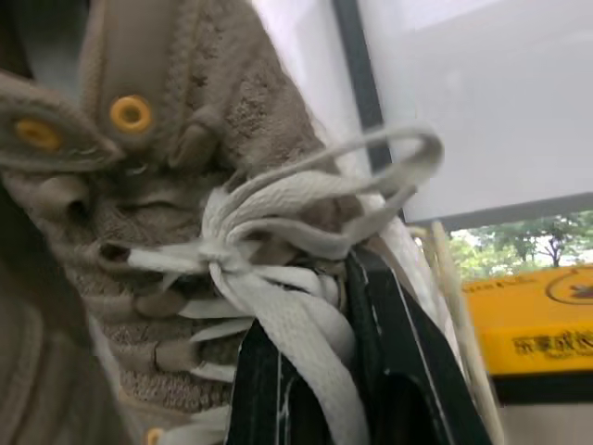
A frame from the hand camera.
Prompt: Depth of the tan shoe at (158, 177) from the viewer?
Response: 8.5cm

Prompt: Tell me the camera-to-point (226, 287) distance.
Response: 6.7cm

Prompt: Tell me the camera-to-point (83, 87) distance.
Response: 6.8cm

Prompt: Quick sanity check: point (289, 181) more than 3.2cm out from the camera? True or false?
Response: True

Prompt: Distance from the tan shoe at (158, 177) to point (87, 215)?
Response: 1.8cm

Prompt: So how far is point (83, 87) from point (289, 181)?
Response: 4.3cm

